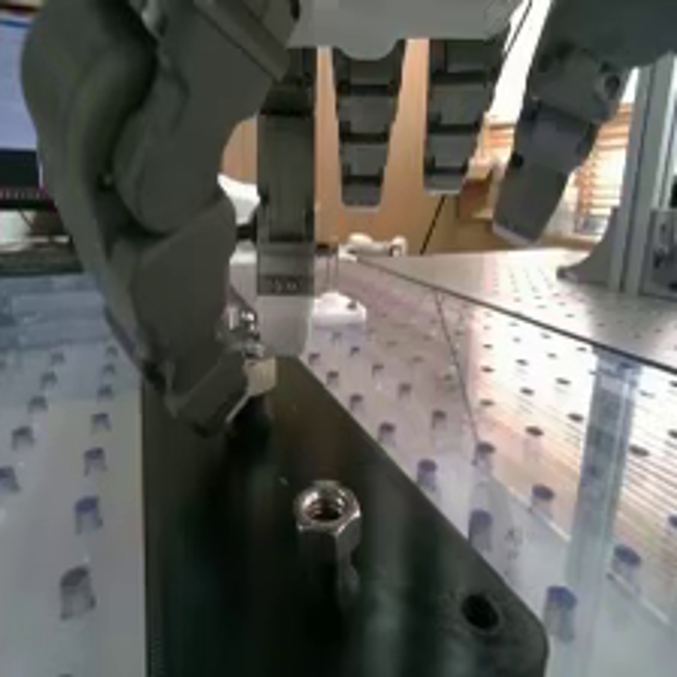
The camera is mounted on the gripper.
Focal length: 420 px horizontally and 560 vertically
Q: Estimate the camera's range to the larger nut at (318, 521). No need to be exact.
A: Approximately 3 in
